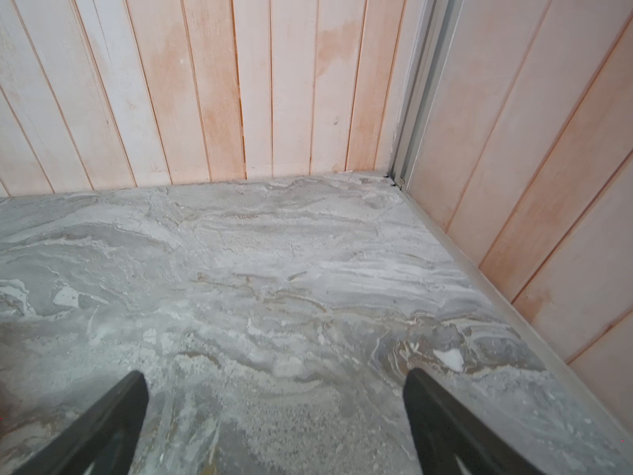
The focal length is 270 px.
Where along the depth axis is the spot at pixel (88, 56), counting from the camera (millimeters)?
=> approximately 324 mm
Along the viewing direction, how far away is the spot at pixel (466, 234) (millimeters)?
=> approximately 407 mm
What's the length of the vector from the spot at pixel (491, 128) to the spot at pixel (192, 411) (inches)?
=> approximately 16.6 in
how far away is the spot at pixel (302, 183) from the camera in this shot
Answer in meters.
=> approximately 0.433 m
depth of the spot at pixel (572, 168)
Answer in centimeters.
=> approximately 28.4 cm
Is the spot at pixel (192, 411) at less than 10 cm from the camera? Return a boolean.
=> false
